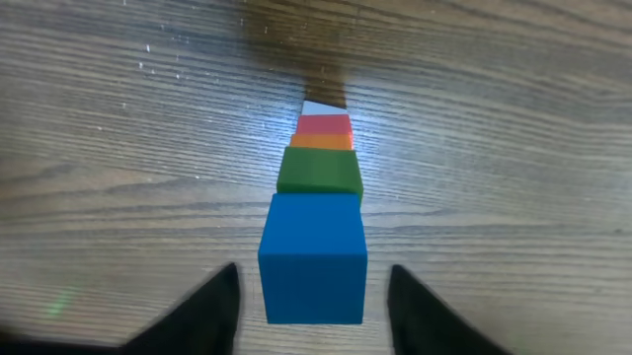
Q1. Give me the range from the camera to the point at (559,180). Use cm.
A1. The distance between the lens and the point at (559,180) is 21.1 cm.

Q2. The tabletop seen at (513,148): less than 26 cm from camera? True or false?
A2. true

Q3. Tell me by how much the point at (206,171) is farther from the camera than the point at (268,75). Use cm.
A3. The point at (206,171) is farther from the camera than the point at (268,75) by 3.0 cm.

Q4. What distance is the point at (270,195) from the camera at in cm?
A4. By my estimate, the point at (270,195) is 22.0 cm from the camera.

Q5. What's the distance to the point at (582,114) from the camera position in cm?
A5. The point at (582,114) appears at a camera distance of 19.0 cm.

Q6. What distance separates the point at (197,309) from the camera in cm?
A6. The point at (197,309) has a depth from the camera of 6.8 cm.

